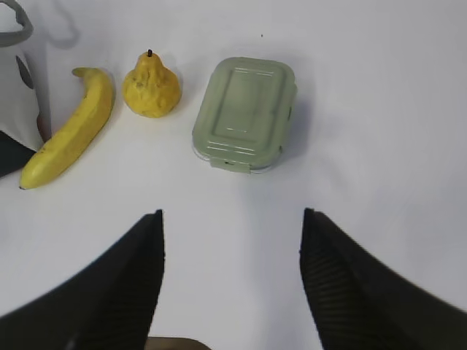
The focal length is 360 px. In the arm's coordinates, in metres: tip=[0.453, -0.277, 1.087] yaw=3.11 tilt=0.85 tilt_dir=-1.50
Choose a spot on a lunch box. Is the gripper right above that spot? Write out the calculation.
Lunch box: pixel (244, 112)
Going straight down, the gripper lands at: (257, 293)
Gap right in the picture ~ -0.005 m
Gap up in the picture ~ 0.190 m
Picture right, in the arm's axes = (cos(yaw), sin(yaw)) = (cos(3.11), sin(3.11)) = (-1.000, 0.032)
Picture up, in the arm's axes = (-sin(yaw), cos(yaw)) = (-0.032, -1.000)
Move = gap right * picture right + gap up * picture up = -0.005 * (-1.000, 0.032) + 0.190 * (-0.032, -1.000) = (-0.001, -0.190) m
Target = tip + move = (0.453, -0.277) + (-0.001, -0.190) = (0.452, -0.467) m
Length of the move = sqrt((-0.001)**2 + (-0.190)**2) = 0.190 m
Lined up (within 0.02 m)? 0.190 >= 0.02, so no
